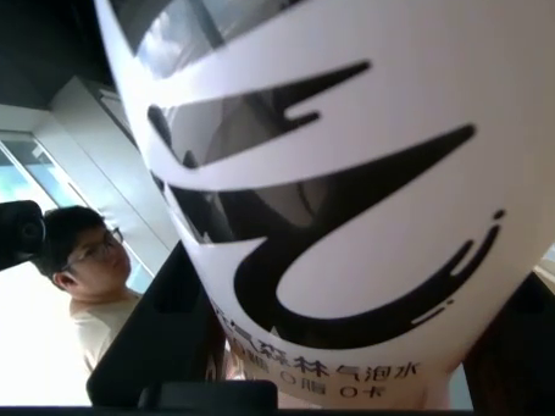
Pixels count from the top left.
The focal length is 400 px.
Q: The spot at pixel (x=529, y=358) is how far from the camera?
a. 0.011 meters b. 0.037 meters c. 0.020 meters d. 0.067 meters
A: d.
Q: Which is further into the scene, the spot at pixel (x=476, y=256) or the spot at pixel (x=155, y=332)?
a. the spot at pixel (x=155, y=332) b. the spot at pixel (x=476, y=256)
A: a.
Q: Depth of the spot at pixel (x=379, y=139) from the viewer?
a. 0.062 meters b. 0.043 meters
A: b.
